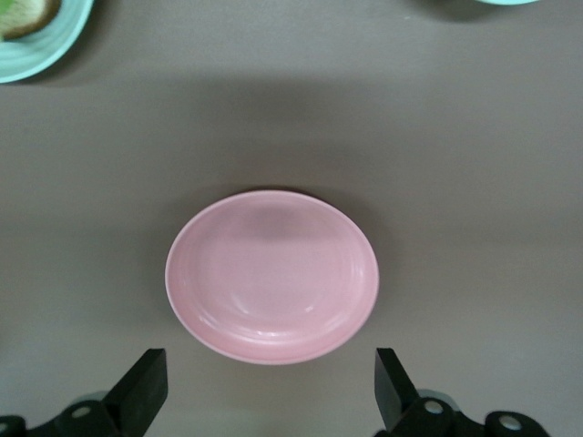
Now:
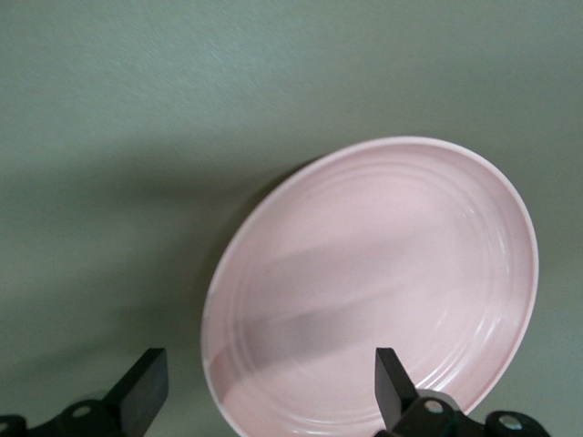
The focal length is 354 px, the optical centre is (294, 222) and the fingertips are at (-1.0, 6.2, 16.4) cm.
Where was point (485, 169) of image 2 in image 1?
[350, 226]
